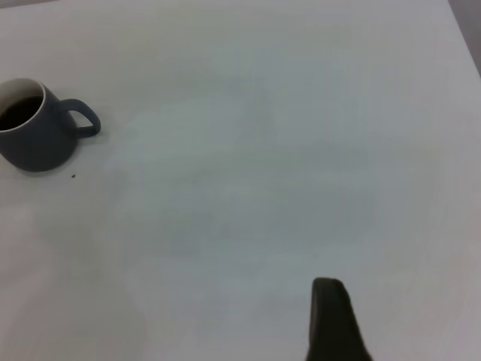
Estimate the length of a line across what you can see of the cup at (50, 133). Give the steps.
Physical size ~ 9.7 cm
Opposite edges: (50, 90), (50, 169)
Size in pixels = 169 - 90 = 79 px
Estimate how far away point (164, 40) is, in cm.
65.4
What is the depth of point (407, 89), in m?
0.584
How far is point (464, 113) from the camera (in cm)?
56.1
